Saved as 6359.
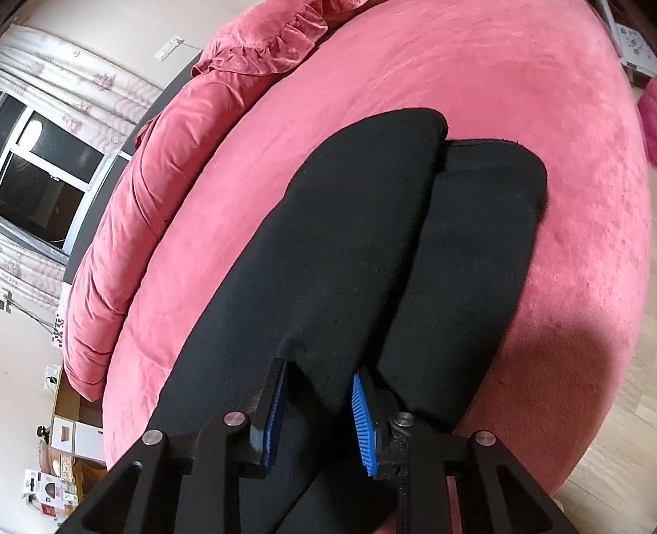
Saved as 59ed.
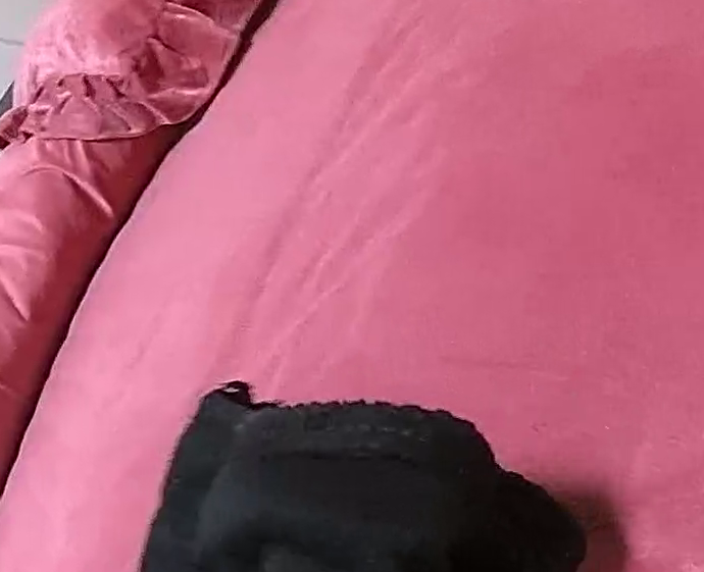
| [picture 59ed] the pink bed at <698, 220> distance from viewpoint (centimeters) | 11.9 |
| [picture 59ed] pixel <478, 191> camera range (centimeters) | 18.4 |
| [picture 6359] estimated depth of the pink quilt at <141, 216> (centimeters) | 55.1 |
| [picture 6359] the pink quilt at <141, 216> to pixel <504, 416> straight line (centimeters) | 73.2 |
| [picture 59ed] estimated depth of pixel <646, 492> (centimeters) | 9.8 |
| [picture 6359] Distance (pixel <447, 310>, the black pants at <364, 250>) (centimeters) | 4.8 |
